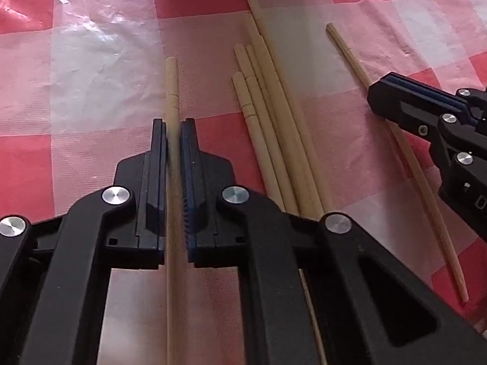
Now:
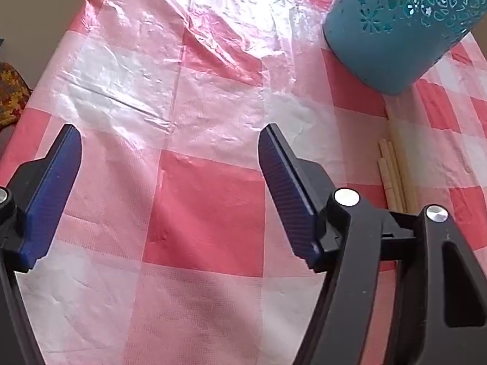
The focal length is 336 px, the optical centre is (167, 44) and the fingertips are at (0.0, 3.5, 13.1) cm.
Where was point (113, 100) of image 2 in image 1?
out of view
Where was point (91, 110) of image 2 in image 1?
out of view
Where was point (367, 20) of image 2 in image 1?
out of view
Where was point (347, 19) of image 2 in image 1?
out of view
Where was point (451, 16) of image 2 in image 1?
out of view
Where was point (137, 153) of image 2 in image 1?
out of view
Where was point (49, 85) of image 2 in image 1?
out of view
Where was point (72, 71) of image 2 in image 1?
out of view
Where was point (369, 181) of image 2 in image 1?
[221, 109]
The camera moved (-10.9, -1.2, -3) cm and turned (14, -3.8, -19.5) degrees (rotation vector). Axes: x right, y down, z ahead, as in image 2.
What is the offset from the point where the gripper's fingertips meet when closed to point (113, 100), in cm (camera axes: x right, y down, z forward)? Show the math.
Same point in image 1: out of view, so can't triangulate
Depth by eye ≈ 16.8 cm
Right of the camera = (x - centre x) * depth / focal length = (113 - 167) * 16.8 / 336 = -2.7 cm
Down from the camera = (y - centre y) * depth / focal length = (100 - 44) * 16.8 / 336 = 2.8 cm
From the fingertips = (right, down, depth) - fingertips = (-2.7, 2.8, 16.8) - (0.0, 3.5, 13.1) = (-2.7, -0.7, 3.7) cm
Is that point where the fingertips would close? no
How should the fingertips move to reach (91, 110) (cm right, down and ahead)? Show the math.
Same point in image 1: out of view, so can't triangulate
Depth by eye ≈ 16.1 cm
Right of the camera ≈ -3.8 cm
Down from the camera ≈ 3.3 cm
From the fingertips = (right, down, depth) - fingertips = (-3.8, 3.3, 16.1) - (0.0, 3.5, 13.1) = (-3.8, -0.2, 3.0) cm
Is that point where the fingertips would close? no
